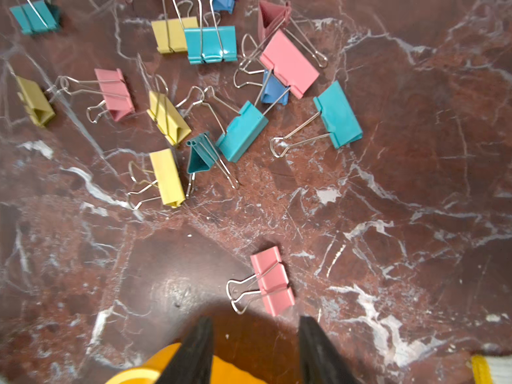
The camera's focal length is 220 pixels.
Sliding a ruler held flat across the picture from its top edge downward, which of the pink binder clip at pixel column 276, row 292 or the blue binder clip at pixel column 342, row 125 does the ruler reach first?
The blue binder clip
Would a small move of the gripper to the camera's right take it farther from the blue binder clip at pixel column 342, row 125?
No
